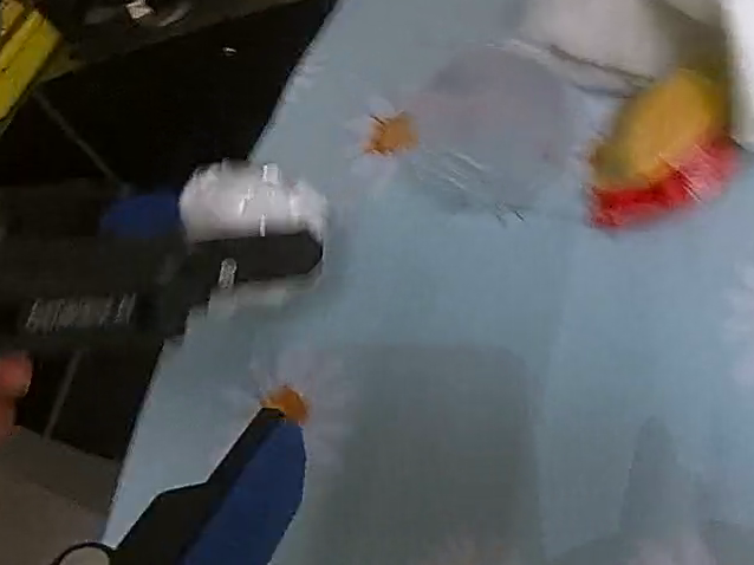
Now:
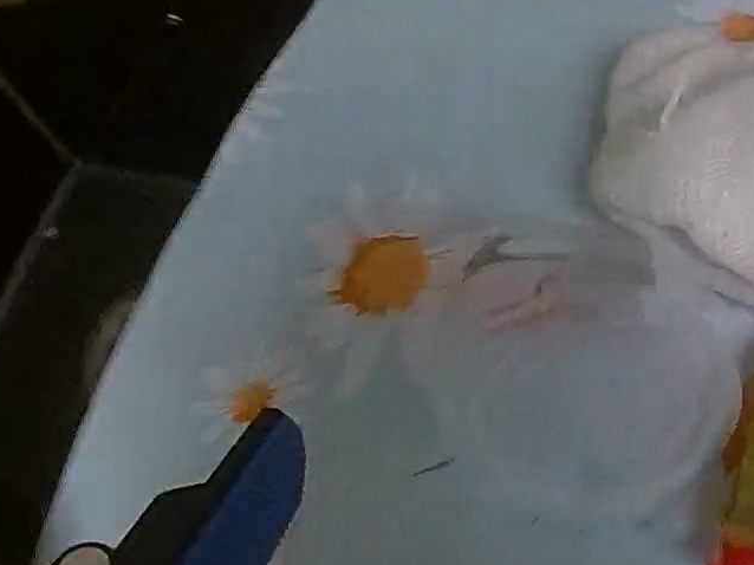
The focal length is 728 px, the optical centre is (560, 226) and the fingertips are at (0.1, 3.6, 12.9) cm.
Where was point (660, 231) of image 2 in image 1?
[546, 52]
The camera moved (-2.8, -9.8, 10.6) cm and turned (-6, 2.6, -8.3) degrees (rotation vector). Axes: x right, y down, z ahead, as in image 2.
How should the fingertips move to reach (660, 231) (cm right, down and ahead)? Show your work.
Match in image 1: (546, 52)
Lens distortion: small
Without the rotation = (546, 52) rotated by (6, -2.6, 8.3) degrees = (544, -34)
Shift in y = -34 - 231 = -265 px
Pixels from centre = -34 - 226 = -260 px
Depth = (focal length * move down - pixels from centre * move ahead) / shift = (728 * (-9.8) - (-260) * 10.6) / (-265) = (-7134.4 - (-2756)) / (-265) = -4378.4 / (-265) = 16.5 cm
Right of the camera = (x - centre x) * depth / focal length = (660 - 560) * 16.5 / 728 = 2.3 cm
Down from the camera = (y - centre y) * depth / focal length = (231 - 226) * 16.5 / 728 = 0.1 cm
Offset = (right, down, depth) - fingertips = (2.3, 0.1, 16.5) - (0.1, 3.6, 12.9) = (2.2, -3.5, 3.6) cm
Between the fingers? no
